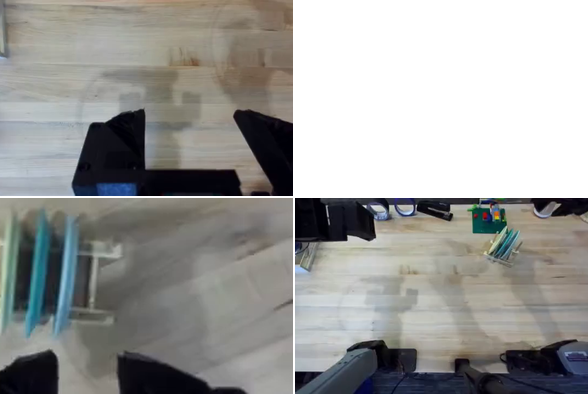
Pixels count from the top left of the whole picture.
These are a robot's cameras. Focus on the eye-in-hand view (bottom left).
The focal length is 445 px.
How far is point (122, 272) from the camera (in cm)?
44.8
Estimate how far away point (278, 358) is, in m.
0.45
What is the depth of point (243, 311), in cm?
44.7
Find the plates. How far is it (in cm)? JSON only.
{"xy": [40, 272], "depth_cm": 34.2}
